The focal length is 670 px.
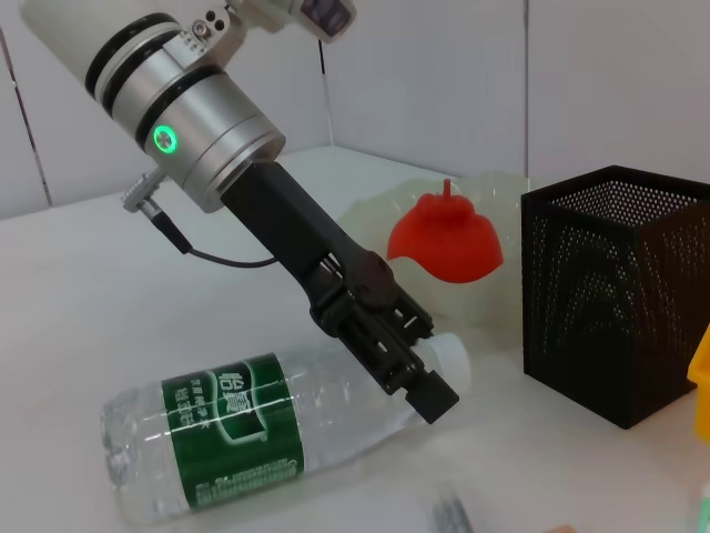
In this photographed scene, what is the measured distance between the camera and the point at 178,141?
29.0cm

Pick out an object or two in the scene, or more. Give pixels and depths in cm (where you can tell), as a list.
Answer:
- red-orange fruit [444,232]: 47.6 cm
- clear fruit plate [495,188]
- bottle [254,426]: 29.4 cm

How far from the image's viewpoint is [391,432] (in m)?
0.338

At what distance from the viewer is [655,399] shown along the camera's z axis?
34.6 centimetres

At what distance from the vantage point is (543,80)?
25.46 inches

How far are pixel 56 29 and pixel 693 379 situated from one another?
0.302 metres

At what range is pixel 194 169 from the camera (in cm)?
29.1

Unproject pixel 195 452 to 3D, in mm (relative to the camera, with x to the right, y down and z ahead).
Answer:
(-71, 78, 286)

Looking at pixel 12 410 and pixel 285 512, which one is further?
pixel 12 410

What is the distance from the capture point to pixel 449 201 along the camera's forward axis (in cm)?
48.6

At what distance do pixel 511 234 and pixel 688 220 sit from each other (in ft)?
0.825

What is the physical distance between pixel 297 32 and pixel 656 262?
0.757 meters

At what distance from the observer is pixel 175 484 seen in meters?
0.287

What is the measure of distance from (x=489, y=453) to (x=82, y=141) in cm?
72.0

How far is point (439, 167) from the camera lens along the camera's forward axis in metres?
0.826

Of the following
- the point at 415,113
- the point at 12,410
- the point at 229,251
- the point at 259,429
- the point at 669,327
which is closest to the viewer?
the point at 259,429

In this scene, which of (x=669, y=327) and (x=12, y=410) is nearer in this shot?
(x=669, y=327)

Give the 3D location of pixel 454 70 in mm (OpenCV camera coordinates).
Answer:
(102, -219, 749)
